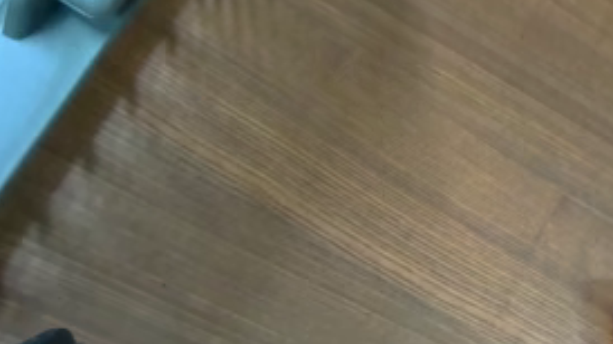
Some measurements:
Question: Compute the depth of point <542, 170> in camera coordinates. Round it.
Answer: The distance between the lens and point <542, 170> is 44 centimetres.

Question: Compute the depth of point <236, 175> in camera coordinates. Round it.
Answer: The distance between the lens and point <236, 175> is 41 centimetres.

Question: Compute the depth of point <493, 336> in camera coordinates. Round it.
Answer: The distance between the lens and point <493, 336> is 43 centimetres.

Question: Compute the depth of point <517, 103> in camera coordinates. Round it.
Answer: The distance between the lens and point <517, 103> is 44 centimetres.

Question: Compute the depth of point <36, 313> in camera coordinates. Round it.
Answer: The distance between the lens and point <36, 313> is 39 centimetres.

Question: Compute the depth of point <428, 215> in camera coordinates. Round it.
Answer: The distance between the lens and point <428, 215> is 43 centimetres.

